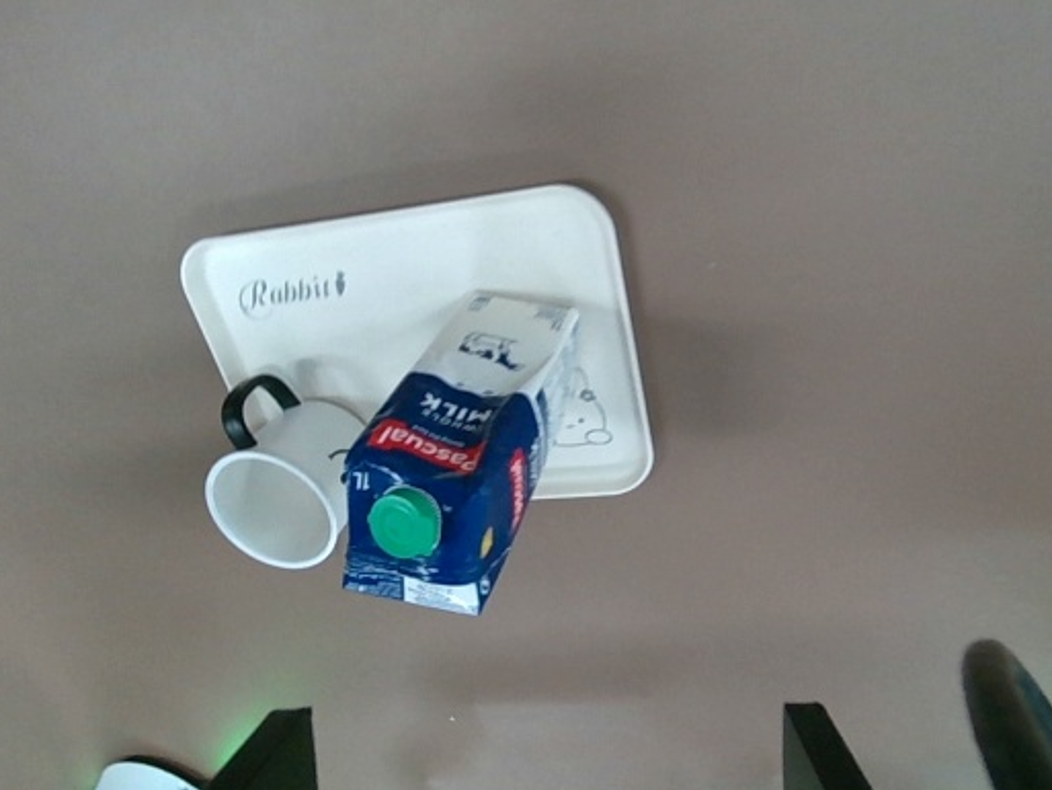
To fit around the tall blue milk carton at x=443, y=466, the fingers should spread 89 millimeters.
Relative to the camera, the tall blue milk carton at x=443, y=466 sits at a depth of 365 millimeters.
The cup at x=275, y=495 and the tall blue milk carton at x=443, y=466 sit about 268 millimeters from each other.
